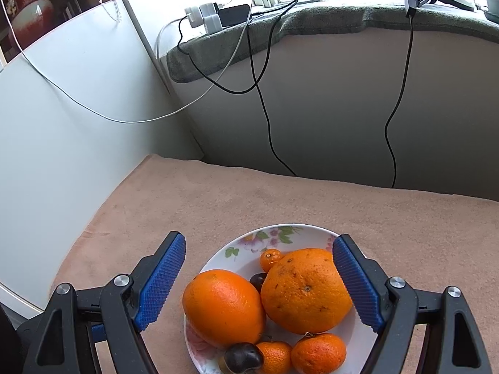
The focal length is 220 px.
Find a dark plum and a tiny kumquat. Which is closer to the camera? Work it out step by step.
Dark plum: at (243, 357), depth ~ 11.6 cm
Tiny kumquat: at (270, 259), depth ~ 19.3 cm
Comparison: 11.6 < 19.3
Closer: dark plum
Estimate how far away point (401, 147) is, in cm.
31.8
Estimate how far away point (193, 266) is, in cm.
25.2
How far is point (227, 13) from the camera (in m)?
0.35
